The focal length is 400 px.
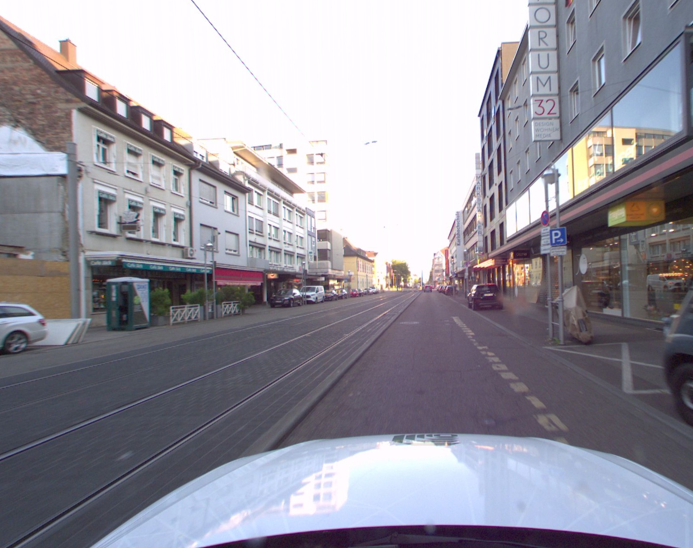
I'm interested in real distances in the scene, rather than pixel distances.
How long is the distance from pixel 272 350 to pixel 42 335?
8.62 meters

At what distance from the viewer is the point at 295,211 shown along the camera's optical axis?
172 feet

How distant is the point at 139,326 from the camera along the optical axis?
1984 centimetres

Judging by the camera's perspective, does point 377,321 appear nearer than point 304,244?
Yes

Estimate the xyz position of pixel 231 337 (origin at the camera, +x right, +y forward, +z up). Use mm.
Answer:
(-3349, 13070, -1920)

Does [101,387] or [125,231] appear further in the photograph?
[125,231]

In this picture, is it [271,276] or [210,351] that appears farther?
[271,276]

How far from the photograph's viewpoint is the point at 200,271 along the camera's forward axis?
1101 inches

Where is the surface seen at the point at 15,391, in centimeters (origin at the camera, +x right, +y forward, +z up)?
(-492, 715, -179)

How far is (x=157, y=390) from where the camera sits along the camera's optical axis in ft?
21.5

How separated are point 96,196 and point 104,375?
57.0 ft

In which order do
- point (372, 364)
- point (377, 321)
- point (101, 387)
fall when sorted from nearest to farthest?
1. point (101, 387)
2. point (372, 364)
3. point (377, 321)

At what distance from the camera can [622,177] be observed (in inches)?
346

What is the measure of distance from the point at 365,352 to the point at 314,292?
3564 cm

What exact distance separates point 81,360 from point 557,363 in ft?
35.9

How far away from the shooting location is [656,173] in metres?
7.40

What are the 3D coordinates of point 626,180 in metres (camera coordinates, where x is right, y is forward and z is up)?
(6.74, 8.58, 2.23)

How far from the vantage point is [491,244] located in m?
38.1

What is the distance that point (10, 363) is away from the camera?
11.5 metres

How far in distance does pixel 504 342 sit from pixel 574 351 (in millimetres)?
2129

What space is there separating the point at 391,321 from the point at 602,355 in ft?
30.6

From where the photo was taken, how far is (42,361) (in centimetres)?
1123

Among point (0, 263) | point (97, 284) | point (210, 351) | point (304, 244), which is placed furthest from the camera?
point (304, 244)
